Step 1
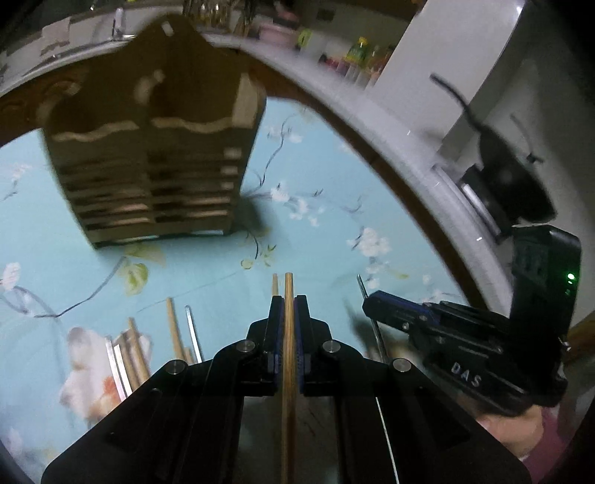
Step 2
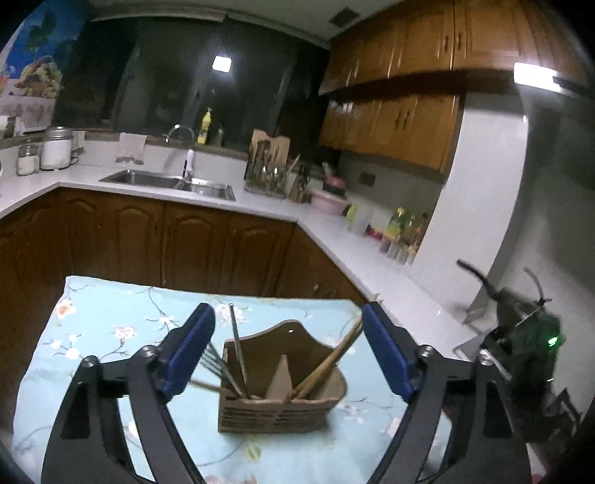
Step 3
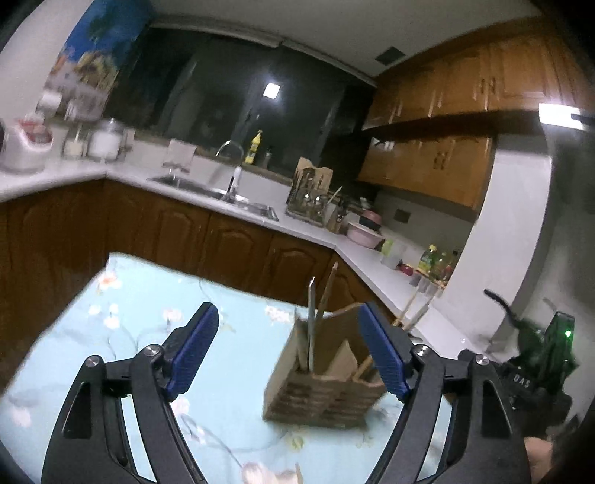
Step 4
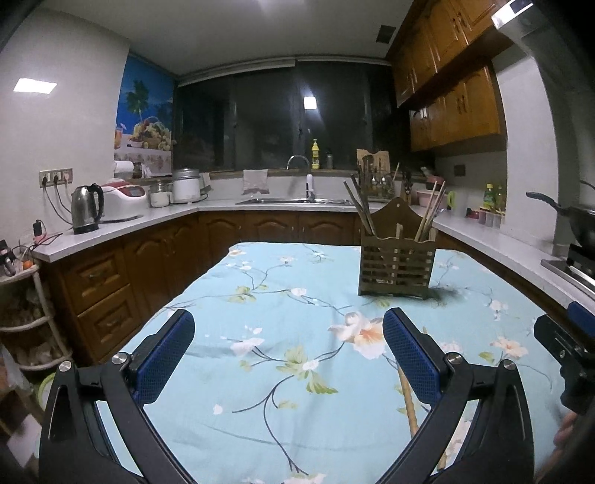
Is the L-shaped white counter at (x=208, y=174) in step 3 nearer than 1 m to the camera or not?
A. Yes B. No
B.
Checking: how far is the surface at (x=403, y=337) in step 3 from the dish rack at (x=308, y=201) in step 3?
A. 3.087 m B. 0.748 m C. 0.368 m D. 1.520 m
D.
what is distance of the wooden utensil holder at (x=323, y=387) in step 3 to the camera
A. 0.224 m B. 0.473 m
A.
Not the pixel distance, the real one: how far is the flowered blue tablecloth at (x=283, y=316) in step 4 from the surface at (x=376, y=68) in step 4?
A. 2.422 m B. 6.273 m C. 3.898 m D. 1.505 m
A.
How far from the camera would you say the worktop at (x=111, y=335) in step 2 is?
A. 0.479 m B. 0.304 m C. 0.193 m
B.
